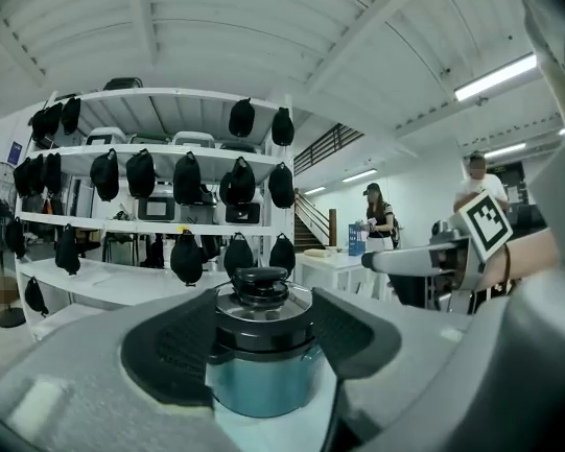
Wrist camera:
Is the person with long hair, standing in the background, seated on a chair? No, standing.
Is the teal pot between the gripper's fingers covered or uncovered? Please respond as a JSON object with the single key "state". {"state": "covered"}
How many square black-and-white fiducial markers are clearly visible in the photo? One.
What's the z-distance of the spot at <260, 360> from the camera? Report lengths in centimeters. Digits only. 19.0
